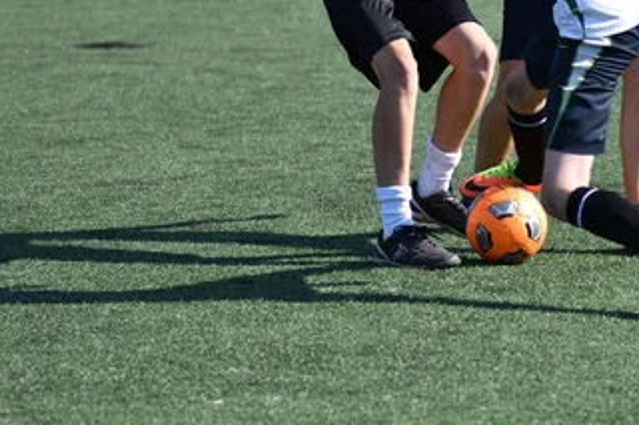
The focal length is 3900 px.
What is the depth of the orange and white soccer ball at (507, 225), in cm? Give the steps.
Edge pixels: (466, 224), (548, 224)
Physical span ≈ 24.9 cm
Span in the image = 548 - 466 = 82 px
Depth = focal length × physical span / span in the image = 3900 × 24.9 / 82 = 1184.3 cm
